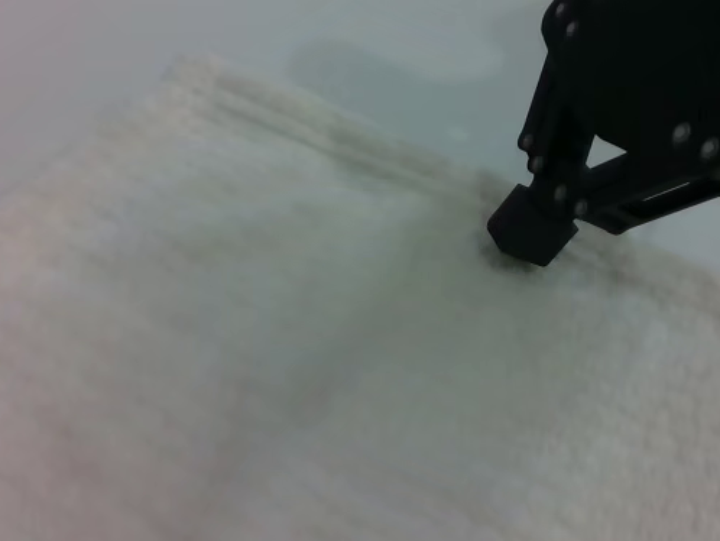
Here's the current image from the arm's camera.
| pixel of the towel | [191, 379] |
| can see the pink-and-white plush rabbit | no |
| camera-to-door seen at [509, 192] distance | no door in view |
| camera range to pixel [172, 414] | 23.2 centimetres |
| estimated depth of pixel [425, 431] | 23.9 centimetres |
